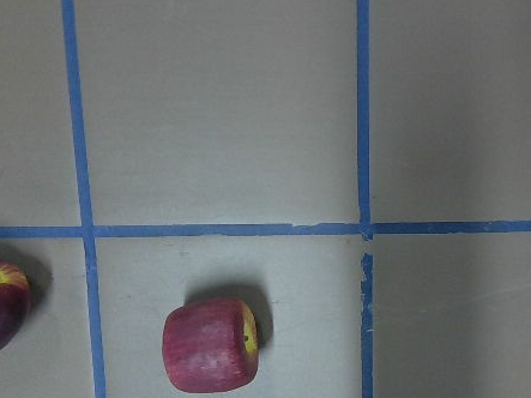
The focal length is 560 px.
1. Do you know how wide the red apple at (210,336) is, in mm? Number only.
72
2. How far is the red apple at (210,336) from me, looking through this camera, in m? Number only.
0.426
